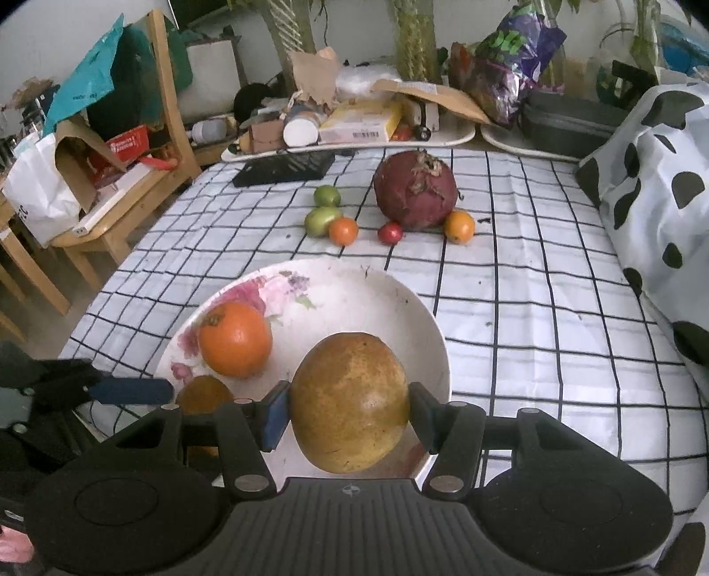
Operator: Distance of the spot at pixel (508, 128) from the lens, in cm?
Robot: It's roughly 37.8 cm from the lens.
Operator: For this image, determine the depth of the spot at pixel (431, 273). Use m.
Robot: 0.266 m from the camera.
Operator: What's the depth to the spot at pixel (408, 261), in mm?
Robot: 280 mm, roughly.
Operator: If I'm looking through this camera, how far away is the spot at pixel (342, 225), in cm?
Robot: Somewhere near 29.6 cm.
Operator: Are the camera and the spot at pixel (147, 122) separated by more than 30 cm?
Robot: Yes.
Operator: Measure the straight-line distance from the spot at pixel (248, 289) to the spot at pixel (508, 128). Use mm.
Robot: Close to 404 mm.
